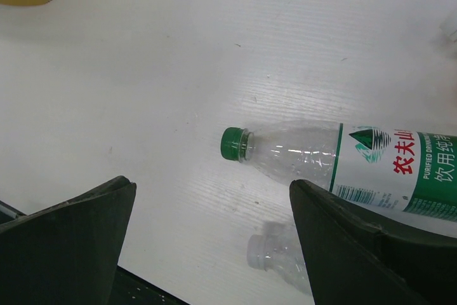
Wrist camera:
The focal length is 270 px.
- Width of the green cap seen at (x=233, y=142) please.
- Approx. 2.3 cm.
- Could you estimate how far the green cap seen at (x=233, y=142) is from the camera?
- Approx. 25.3 cm.
